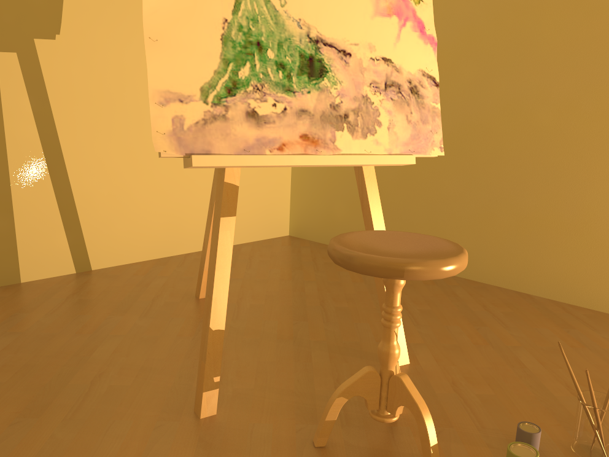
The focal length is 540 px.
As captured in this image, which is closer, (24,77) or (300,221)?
(24,77)

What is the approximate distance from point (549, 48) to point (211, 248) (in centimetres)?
201

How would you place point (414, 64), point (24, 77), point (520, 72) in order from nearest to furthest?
1. point (414, 64)
2. point (24, 77)
3. point (520, 72)

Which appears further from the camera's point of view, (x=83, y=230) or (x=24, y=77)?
(x=83, y=230)

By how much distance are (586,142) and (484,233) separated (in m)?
0.68

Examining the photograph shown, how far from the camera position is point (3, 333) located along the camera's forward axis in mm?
2065

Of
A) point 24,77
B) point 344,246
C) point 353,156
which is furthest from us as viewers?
point 24,77

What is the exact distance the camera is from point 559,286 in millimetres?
2733

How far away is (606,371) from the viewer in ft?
6.46

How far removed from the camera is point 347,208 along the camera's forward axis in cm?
361

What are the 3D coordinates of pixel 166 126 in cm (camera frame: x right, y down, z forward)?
(-36, -27, 143)

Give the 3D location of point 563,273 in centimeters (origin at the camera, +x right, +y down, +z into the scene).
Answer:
(129, 22, 271)

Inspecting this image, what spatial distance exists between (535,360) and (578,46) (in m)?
1.49

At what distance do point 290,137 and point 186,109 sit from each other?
324 millimetres

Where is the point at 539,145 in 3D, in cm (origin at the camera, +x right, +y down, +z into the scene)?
(117, -41, 272)

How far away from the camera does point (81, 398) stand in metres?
1.62

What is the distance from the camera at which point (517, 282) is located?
9.44 feet

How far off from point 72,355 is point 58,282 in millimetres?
914

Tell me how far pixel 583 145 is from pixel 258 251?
6.35ft

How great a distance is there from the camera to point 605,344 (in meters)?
2.21

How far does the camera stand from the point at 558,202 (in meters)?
2.69

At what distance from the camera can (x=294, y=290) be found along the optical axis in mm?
2742

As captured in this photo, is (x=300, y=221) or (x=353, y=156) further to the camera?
(x=300, y=221)
